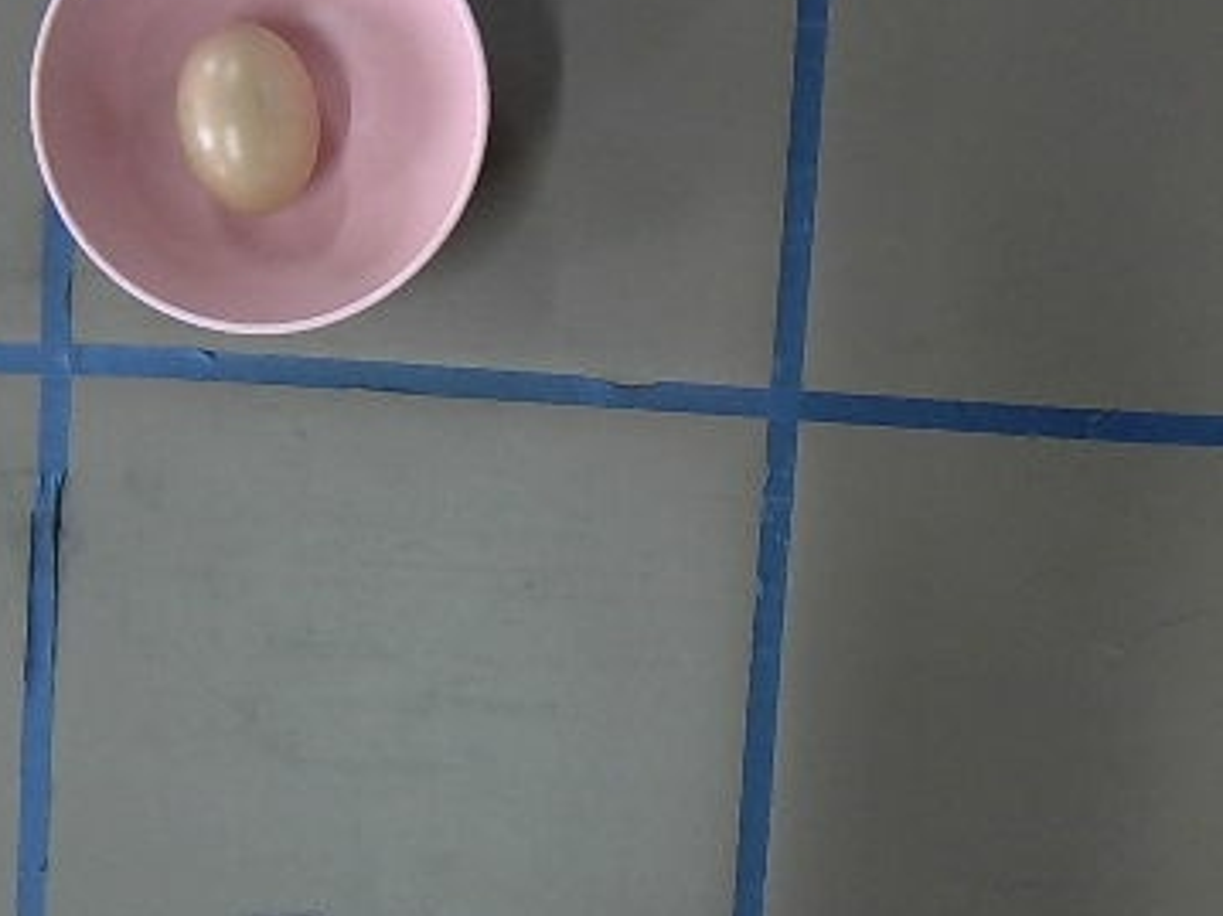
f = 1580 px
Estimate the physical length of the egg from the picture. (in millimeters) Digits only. 59
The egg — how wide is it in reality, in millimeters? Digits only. 42
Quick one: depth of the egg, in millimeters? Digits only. 480
